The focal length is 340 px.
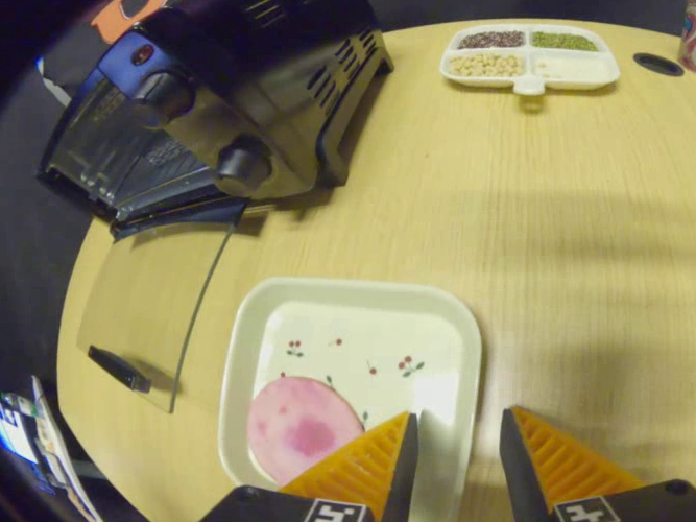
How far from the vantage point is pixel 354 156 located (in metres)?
0.247

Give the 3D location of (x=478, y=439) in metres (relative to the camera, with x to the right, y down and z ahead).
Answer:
(0.052, 0.089, 0.119)

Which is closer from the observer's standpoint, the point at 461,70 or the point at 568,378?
the point at 568,378

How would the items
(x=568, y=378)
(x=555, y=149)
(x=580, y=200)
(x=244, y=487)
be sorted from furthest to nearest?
(x=555, y=149) → (x=580, y=200) → (x=568, y=378) → (x=244, y=487)

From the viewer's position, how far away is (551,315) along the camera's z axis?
0.420ft

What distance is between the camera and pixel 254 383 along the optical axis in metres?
0.190

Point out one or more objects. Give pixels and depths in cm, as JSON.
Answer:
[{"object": "white square plate", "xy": [366, 343], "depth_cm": 16.7}, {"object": "divided snack tray", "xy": [528, 57], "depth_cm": 20.7}, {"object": "oven", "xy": [240, 84], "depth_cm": 14.4}]

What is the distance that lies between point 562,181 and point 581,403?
0.137 m

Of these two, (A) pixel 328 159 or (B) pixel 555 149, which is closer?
(B) pixel 555 149

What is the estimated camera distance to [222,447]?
0.163 metres

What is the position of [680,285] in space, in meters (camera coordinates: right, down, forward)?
(0.154, 0.010, 0.098)

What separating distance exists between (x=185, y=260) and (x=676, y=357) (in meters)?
0.373

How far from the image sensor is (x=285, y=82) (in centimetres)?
17.1

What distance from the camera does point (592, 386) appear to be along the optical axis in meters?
0.104

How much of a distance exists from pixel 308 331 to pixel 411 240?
8.3 cm

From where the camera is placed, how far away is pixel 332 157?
216 mm

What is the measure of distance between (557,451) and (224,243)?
0.884 ft

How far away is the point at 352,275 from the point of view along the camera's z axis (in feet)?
0.630
